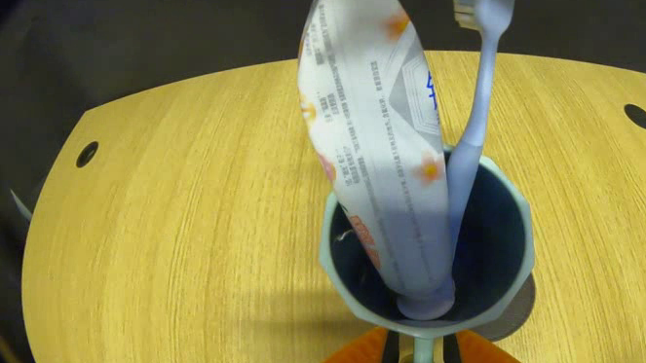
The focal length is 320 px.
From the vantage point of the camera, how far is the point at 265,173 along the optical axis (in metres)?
0.332

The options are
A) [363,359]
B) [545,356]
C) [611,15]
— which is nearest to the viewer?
[363,359]

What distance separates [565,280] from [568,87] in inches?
12.67

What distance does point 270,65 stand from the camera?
1.460 feet

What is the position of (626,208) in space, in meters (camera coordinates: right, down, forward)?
(0.314, 0.031, 0.212)

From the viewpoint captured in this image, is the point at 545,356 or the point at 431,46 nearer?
the point at 545,356

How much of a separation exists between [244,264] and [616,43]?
1.981 feet

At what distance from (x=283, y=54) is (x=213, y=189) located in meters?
0.242

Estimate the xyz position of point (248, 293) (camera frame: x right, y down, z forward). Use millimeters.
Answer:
(-72, 110, 260)

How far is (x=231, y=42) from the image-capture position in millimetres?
399

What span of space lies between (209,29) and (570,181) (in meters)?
0.505

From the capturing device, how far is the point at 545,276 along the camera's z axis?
0.649ft

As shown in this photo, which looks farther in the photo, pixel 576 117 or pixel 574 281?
pixel 576 117

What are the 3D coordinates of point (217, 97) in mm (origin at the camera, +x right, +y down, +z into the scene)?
(-164, -137, 433)

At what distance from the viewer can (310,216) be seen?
0.951 ft

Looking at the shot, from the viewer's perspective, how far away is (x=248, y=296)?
0.849 feet

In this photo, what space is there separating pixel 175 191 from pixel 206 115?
135mm

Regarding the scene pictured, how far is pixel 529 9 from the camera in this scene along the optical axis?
27.9 cm

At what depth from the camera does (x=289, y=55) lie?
0.430m

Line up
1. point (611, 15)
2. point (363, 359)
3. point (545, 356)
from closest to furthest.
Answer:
point (363, 359)
point (545, 356)
point (611, 15)

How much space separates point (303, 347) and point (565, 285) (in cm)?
22.9

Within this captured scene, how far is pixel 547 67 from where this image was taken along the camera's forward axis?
13.65 inches

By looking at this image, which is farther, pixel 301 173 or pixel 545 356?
pixel 301 173
